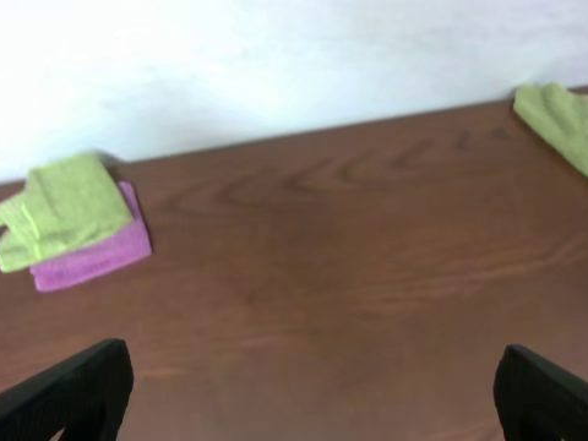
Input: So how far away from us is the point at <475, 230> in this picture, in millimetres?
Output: 643
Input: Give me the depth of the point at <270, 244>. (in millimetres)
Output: 613
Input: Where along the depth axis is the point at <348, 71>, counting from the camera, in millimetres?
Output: 677
